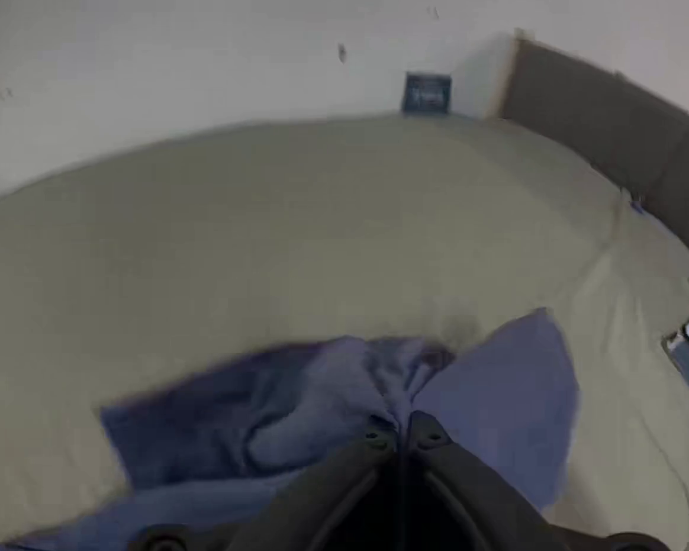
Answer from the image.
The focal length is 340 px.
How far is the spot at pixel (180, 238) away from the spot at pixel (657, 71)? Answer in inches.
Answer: 98.6 in
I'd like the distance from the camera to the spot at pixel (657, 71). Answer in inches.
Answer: 45.4 in
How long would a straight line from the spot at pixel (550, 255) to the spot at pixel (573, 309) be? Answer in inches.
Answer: 4.3 in
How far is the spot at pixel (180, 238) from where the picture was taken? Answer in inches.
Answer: 18.1 in
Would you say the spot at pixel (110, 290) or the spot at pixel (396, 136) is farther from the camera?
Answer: the spot at pixel (396, 136)
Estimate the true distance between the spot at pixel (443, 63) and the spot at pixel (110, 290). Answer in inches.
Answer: 43.6 in
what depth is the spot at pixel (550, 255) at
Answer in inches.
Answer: 18.2 in
